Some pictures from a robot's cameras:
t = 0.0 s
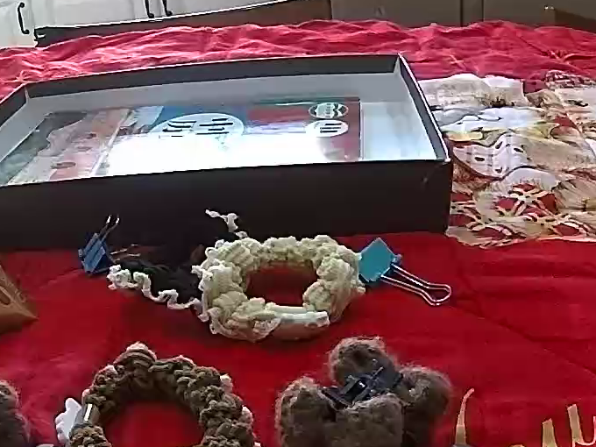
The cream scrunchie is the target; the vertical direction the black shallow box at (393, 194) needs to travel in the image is down.
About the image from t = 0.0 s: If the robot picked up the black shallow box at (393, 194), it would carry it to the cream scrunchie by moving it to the left in the frame.
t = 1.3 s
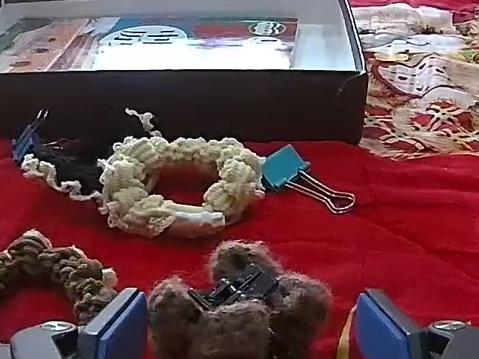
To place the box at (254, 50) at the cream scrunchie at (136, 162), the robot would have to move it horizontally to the left in the image.
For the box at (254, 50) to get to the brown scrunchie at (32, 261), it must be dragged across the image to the left.
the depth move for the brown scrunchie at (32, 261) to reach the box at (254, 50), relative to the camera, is farther
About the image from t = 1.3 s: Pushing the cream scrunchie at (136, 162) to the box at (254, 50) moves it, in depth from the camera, farther
